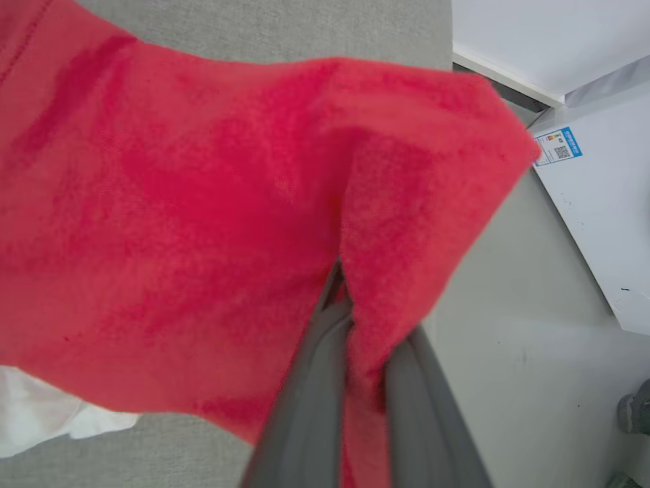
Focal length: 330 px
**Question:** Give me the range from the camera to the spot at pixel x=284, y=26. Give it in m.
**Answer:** The distance from the camera to the spot at pixel x=284, y=26 is 0.19m.

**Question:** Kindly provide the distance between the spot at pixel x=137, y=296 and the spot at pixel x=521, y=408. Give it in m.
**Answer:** The vector from the spot at pixel x=137, y=296 to the spot at pixel x=521, y=408 has a length of 0.76m.

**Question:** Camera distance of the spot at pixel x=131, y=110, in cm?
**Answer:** The distance from the camera to the spot at pixel x=131, y=110 is 14cm.

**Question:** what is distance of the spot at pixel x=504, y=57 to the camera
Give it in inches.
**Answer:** From where the picture was taken, the spot at pixel x=504, y=57 is about 23in away.

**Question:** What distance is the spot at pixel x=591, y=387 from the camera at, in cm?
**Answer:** In camera coordinates, the spot at pixel x=591, y=387 has a depth of 71cm.

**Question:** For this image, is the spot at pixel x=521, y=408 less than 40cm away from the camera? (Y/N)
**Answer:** N

